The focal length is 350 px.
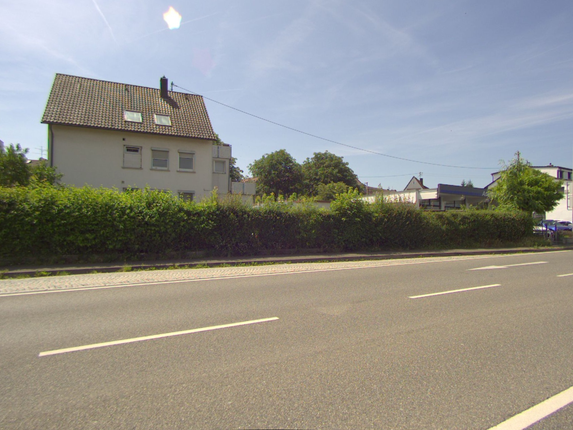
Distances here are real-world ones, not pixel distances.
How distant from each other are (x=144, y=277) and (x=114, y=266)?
105 inches

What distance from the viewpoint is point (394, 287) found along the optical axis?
297 inches

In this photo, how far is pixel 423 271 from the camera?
995cm

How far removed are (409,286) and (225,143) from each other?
2526cm

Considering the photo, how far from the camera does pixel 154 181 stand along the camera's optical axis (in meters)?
24.8

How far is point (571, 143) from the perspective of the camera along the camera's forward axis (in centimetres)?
2410

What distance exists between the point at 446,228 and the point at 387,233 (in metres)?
3.62

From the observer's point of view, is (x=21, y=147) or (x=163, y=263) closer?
(x=163, y=263)

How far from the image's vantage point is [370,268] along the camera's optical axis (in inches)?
415

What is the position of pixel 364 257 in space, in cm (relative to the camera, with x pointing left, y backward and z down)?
(-302, -1382, 160)

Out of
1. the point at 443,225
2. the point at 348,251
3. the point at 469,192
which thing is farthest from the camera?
the point at 469,192

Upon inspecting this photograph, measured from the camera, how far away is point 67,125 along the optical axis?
22.5m

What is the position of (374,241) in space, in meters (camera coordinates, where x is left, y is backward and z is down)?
(-4.01, -16.24, 1.17)

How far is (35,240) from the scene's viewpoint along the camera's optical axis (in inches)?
424

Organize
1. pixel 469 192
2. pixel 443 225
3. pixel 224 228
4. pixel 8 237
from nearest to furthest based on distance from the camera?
pixel 8 237 < pixel 224 228 < pixel 443 225 < pixel 469 192

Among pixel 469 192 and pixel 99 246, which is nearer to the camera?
pixel 99 246

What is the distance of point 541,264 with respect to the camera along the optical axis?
11750 mm

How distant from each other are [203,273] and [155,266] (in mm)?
2732

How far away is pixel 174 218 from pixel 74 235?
3.18 metres

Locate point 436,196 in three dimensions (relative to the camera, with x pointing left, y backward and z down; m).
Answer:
(-14.69, -35.19, -1.71)

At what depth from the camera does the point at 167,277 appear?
853 cm

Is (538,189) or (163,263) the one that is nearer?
(163,263)

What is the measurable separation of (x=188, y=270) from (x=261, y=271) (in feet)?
6.90
